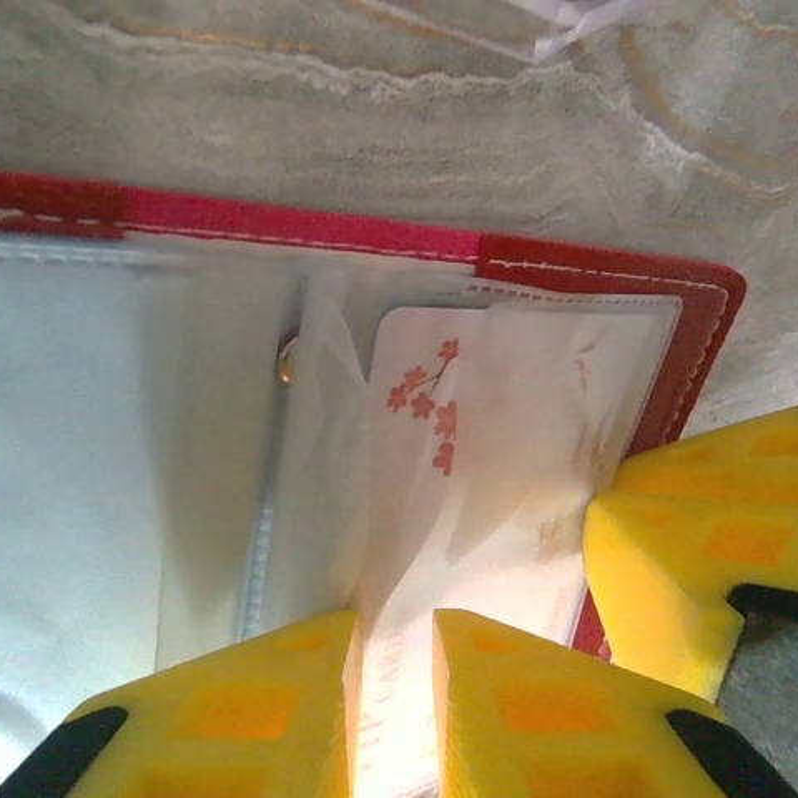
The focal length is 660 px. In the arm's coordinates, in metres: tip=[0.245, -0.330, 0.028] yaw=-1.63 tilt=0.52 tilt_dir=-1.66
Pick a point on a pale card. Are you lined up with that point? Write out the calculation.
Pale card: pixel (512, 401)
Going straight down, the gripper lands at: (370, 610)
Offset right in the picture ≈ 0.023 m
Offset up in the picture ≈ 0.029 m
Picture right, in the arm's axes = (cos(yaw), sin(yaw)) = (cos(-1.63), sin(-1.63)) = (-0.059, -0.998)
Picture up, in the arm's axes = (-sin(yaw), cos(yaw)) = (0.998, -0.059)
Move = offset right × picture right + offset up × picture up = 0.023 × (-0.059, -0.998) + 0.029 × (0.998, -0.059) = (0.028, -0.025) m
Target = tip + move = (0.245, -0.330) + (0.028, -0.025) = (0.273, -0.355) m
Length of the move = √(0.028² + (-0.025)²) = 0.038 m
Lined up (within 0.02 m)? 0.038 ≥ 0.02, so no
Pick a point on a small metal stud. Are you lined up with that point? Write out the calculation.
Small metal stud: pixel (288, 356)
Going straight down, the gripper lands at: (370, 610)
Offset right in the picture ≈ -0.010 m
Offset up in the picture ≈ 0.044 m
Picture right, in the arm's axes = (cos(yaw), sin(yaw)) = (cos(-1.63), sin(-1.63)) = (-0.059, -0.998)
Picture up, in the arm's axes = (-sin(yaw), cos(yaw)) = (0.998, -0.059)
Move = offset right × picture right + offset up × picture up = -0.010 × (-0.059, -0.998) + 0.044 × (0.998, -0.059) = (0.045, 0.007) m
Target = tip + move = (0.245, -0.330) + (0.045, 0.007) = (0.290, -0.323) m
Length of the move = √(0.045² + 0.007²) = 0.046 m
Lined up (within 0.02 m)? 0.046 ≥ 0.02, so no
